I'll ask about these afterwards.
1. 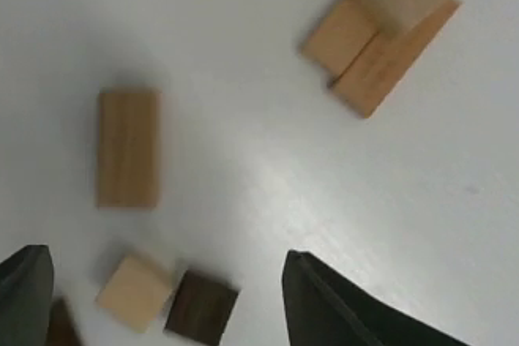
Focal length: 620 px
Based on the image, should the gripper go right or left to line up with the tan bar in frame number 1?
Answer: left
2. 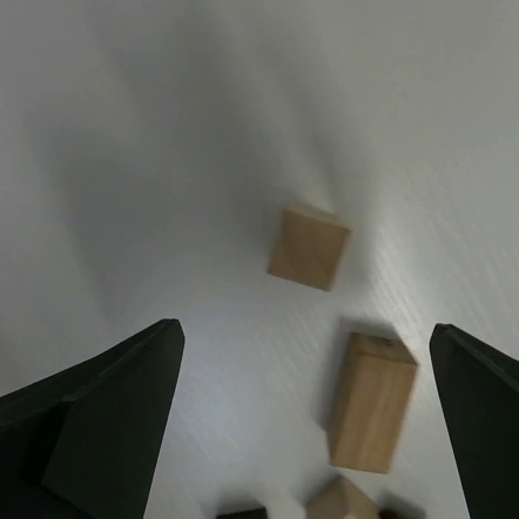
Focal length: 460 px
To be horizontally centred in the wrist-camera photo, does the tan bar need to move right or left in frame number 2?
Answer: left
